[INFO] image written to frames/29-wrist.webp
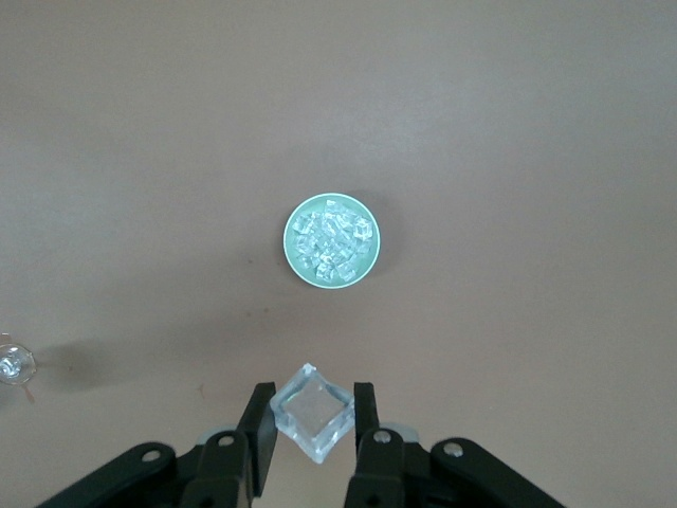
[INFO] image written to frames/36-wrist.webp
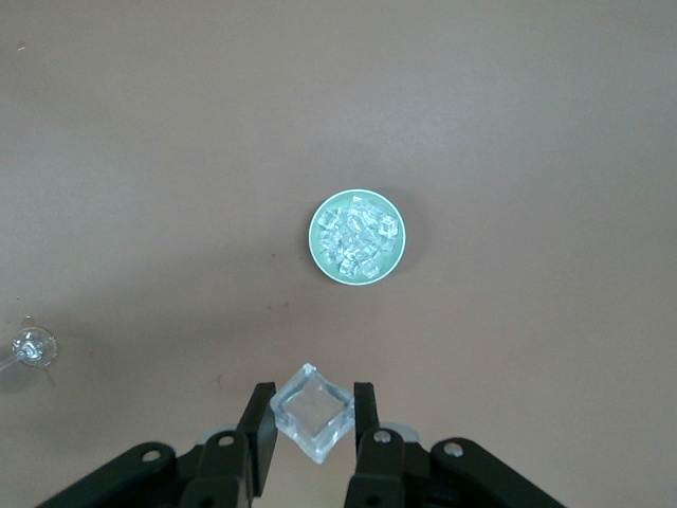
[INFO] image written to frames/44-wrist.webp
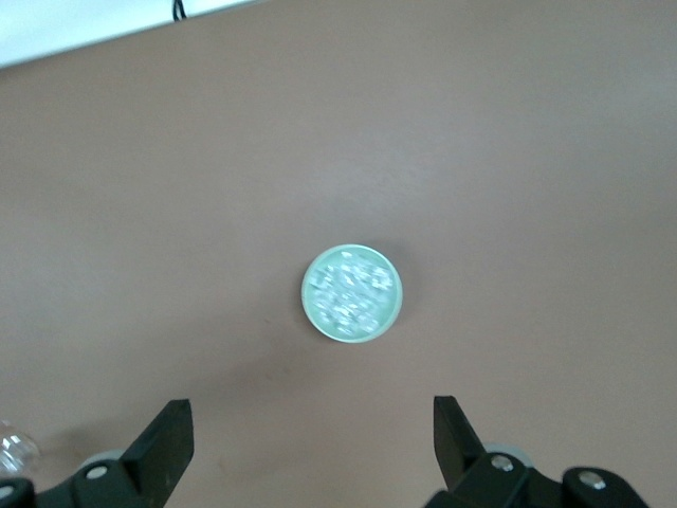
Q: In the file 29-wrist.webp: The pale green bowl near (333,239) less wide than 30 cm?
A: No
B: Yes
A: B
